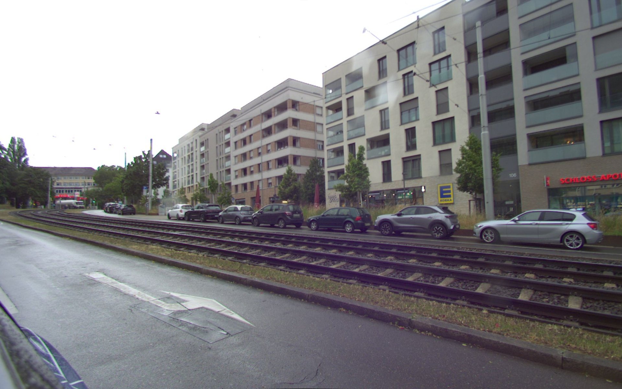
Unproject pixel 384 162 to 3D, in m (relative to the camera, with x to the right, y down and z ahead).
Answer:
(8.78, -3.30, 36.20)

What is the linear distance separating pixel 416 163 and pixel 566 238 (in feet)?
72.0

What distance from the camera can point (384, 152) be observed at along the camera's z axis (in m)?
35.8

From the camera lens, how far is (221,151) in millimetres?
71255

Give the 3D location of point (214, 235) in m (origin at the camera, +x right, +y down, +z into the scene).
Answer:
(-4.23, 1.91, 15.01)

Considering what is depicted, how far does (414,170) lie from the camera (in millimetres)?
33333

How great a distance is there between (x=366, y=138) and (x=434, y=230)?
2425cm

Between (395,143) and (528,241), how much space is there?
75.7ft

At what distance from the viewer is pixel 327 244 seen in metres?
10.8

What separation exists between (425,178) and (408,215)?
57.3ft

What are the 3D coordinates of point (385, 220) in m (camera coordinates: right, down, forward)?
(4.03, 1.32, 16.49)

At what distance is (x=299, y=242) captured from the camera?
38.2 feet

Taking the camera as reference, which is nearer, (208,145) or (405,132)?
(405,132)

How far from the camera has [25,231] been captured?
17.7m

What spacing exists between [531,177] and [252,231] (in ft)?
70.2

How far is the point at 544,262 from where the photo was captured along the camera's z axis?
8099mm

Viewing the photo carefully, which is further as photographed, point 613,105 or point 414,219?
point 613,105

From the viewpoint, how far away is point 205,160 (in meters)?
79.0

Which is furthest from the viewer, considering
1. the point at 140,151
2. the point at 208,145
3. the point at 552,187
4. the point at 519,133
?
the point at 208,145

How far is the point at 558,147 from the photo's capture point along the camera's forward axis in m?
23.4

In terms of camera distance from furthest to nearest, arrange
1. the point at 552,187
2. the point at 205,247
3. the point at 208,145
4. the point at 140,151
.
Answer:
the point at 208,145 → the point at 140,151 → the point at 552,187 → the point at 205,247

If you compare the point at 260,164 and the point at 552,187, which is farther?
the point at 260,164

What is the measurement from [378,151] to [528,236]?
24.7 m
